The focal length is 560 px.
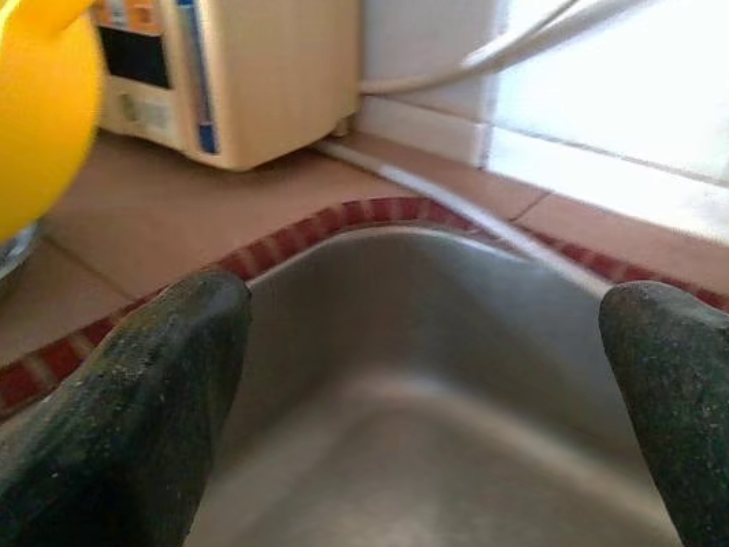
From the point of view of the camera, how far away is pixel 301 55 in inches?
14.39

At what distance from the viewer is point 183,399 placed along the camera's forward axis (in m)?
0.071

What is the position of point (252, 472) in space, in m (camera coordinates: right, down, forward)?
(-0.074, 0.131, 0.363)

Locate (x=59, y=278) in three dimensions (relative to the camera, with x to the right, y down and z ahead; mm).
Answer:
(-162, 2, 292)

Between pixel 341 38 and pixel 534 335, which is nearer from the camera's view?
pixel 534 335

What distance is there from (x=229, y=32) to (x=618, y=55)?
237 mm

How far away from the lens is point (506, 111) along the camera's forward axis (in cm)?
39.1

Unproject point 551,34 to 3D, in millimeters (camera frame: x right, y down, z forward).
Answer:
(122, -156, 348)

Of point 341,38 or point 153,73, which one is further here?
point 341,38

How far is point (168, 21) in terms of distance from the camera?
32.0 centimetres

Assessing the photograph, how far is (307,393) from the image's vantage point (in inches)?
15.42

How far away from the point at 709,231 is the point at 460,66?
0.203 m

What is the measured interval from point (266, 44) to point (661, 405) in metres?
0.323

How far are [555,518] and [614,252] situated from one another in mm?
178

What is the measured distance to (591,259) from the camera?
1.054ft

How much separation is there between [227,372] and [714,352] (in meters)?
0.070

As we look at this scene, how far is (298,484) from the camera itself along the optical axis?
1.218 feet

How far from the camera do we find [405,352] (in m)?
0.407

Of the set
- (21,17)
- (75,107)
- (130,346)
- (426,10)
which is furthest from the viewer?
(426,10)

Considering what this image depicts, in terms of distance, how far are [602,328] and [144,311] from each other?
0.078 m

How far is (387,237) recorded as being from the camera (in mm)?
364

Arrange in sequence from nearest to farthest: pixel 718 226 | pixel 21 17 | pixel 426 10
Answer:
1. pixel 21 17
2. pixel 718 226
3. pixel 426 10

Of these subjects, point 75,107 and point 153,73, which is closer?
point 75,107
